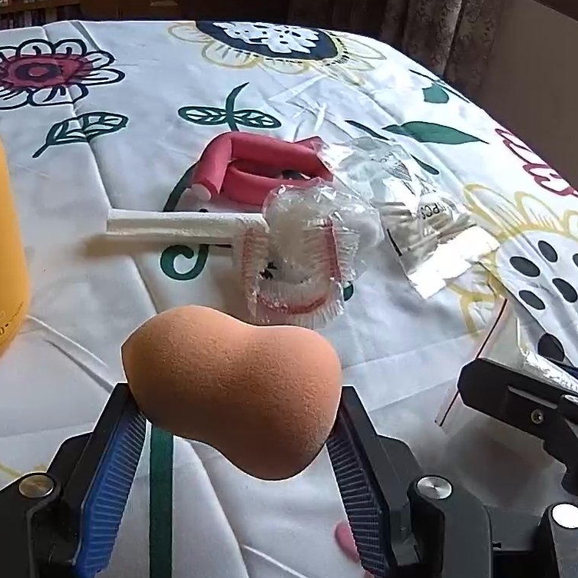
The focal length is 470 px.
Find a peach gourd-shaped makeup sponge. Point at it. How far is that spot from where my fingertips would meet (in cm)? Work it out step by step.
Where the fingertips would meet: at (231, 395), depth ≈ 13.1 cm
Peach gourd-shaped makeup sponge: at (259, 394), depth ≈ 9.5 cm
Forward = object depth - fingertip depth = 9.5 - 13.1 = -3.6 cm
Right of the fingertips ≈ 0.6 cm
Down from the fingertips ≈ -1.0 cm
Distance = √(forward² + right² + down²) = √((-3.6)² + 0.6² + (-1.0)²) = 3.8 cm
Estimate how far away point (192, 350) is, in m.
0.10
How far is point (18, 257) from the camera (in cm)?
15.7
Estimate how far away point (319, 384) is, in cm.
9.8
